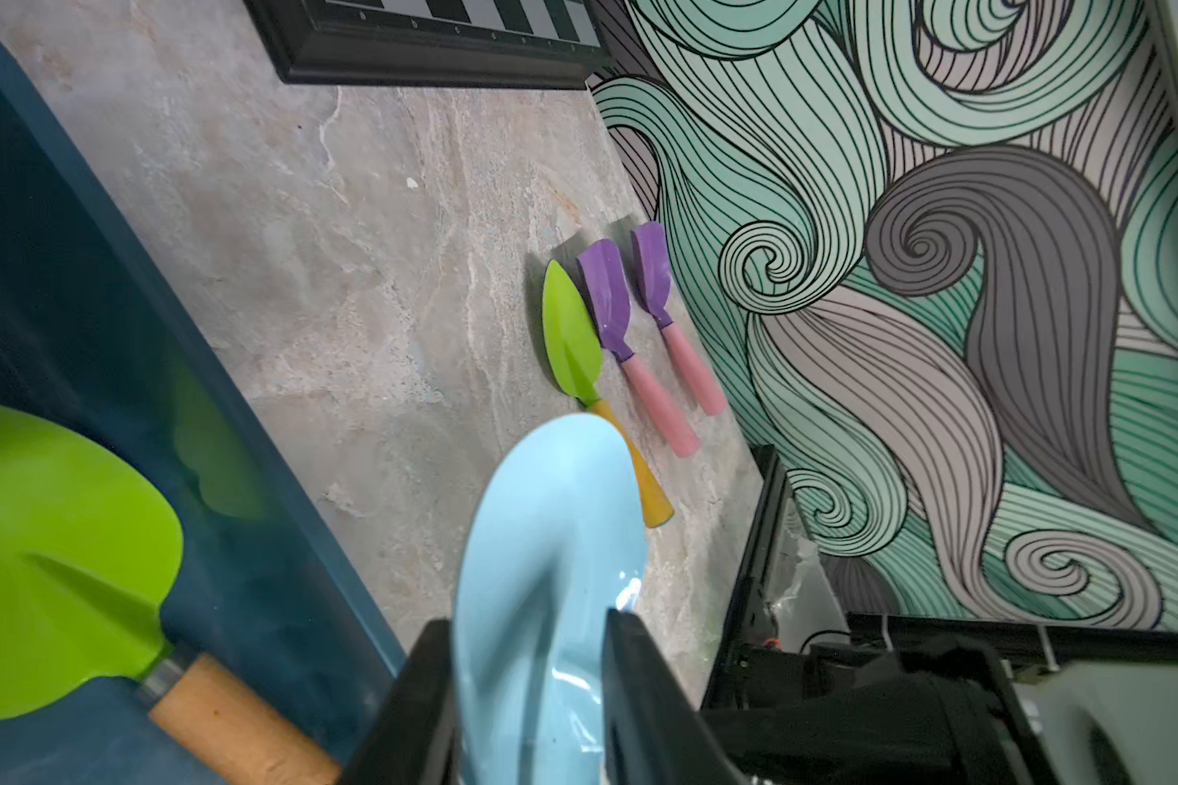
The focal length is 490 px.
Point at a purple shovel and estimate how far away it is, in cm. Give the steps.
Location: (604, 274)
Edge pixels: (588, 248), (677, 456)
Apparent span = √((677 − 588)² + (456 − 248)²) = 226 px
Actual span ≈ 19.6 cm
Distance from the camera = focal length × actual span / apparent span = 490 × 19.6 / 226 = 42.5 cm
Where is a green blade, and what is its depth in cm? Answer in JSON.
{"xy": [16, 542], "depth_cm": 15.3}
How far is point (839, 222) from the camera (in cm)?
53.5
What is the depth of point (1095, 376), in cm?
47.5
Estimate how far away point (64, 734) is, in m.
0.153
